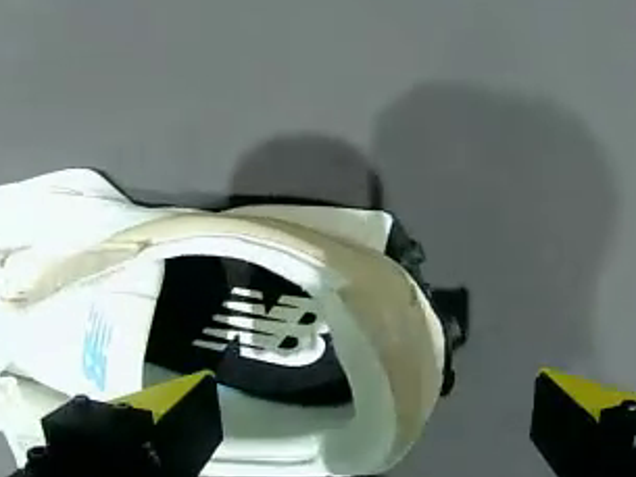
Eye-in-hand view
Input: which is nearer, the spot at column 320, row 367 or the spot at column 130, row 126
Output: The spot at column 320, row 367, it seems.
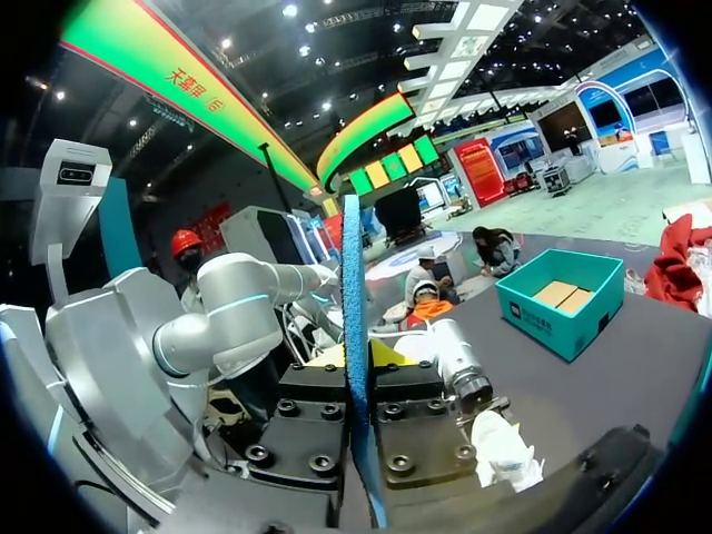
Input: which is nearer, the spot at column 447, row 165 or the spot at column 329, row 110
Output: The spot at column 329, row 110, it seems.
